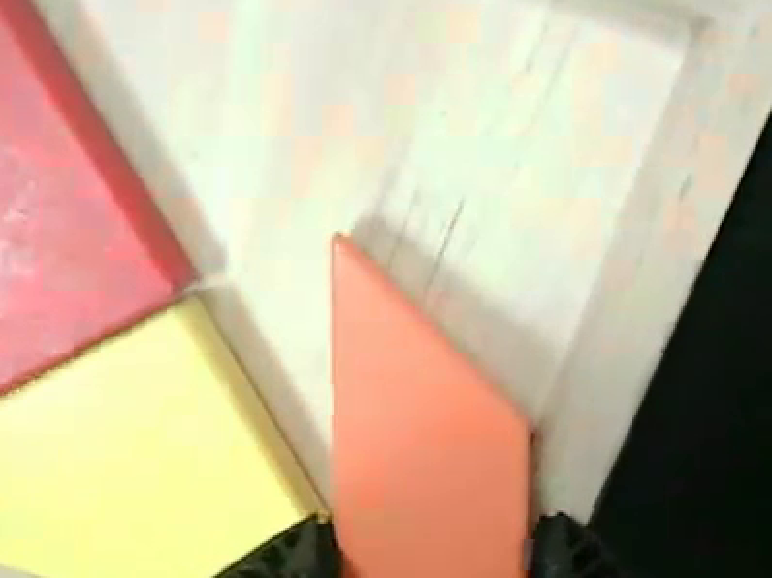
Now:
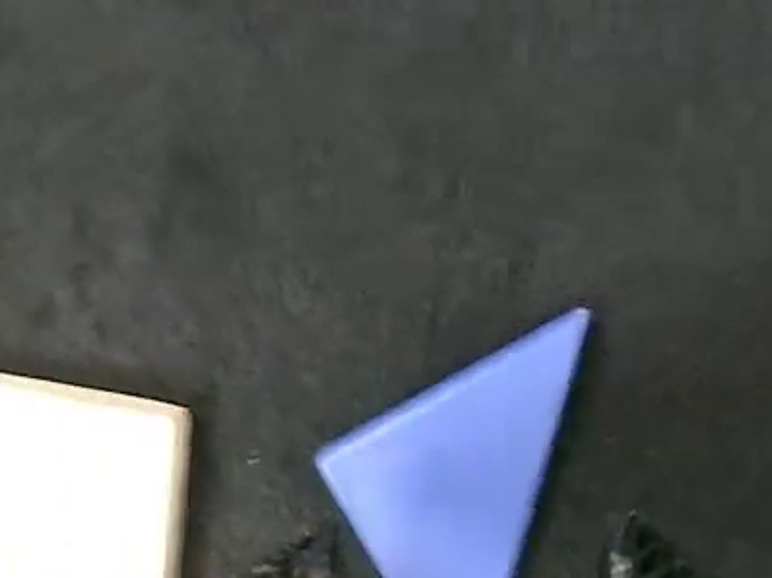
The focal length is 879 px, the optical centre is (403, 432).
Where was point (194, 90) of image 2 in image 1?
out of view
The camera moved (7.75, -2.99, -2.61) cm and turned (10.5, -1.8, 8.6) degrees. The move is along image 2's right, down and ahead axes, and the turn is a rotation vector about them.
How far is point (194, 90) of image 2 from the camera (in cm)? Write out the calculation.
Match in image 1: out of view, so can't triangulate
Depth by eye ~ 13.3 cm
